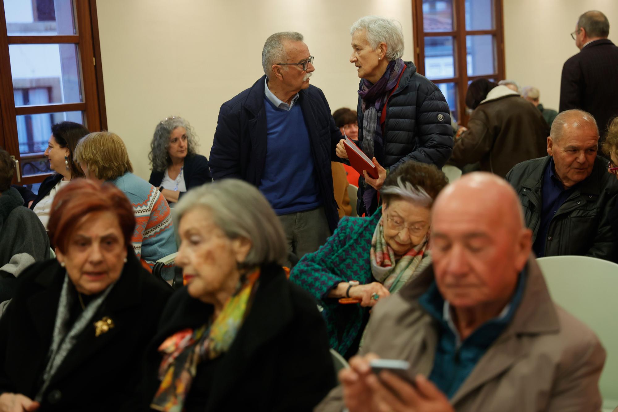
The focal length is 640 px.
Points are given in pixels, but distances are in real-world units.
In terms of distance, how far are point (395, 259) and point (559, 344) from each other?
1.12 metres

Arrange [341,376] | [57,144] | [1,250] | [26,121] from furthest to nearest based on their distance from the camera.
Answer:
[26,121], [57,144], [1,250], [341,376]

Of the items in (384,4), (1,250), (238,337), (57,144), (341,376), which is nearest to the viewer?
(341,376)

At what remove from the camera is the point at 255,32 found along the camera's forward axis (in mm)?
6129

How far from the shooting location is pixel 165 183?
5.38 metres

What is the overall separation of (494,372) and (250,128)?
237 centimetres

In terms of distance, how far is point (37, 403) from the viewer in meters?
1.85

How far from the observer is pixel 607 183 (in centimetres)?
277

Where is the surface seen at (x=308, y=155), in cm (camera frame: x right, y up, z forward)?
(0, 28, 351)

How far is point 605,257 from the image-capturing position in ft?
8.80

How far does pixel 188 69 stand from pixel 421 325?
4.77 metres

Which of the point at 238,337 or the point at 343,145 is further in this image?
the point at 343,145

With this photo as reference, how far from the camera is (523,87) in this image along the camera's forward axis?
27.8 feet

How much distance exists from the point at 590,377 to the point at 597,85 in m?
4.09

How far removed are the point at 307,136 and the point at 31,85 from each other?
277cm

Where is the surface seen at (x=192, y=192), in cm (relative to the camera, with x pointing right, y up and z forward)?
(-31, 4, 169)

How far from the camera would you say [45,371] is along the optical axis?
1.89m

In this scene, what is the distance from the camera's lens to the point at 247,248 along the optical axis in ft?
5.41

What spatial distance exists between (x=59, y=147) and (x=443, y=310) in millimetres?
3438

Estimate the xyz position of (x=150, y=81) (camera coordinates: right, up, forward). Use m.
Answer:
(-1.38, 1.08, 5.55)

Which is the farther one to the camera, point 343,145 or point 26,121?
point 26,121

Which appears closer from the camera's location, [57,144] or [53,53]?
[57,144]

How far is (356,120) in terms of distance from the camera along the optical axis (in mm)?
5695
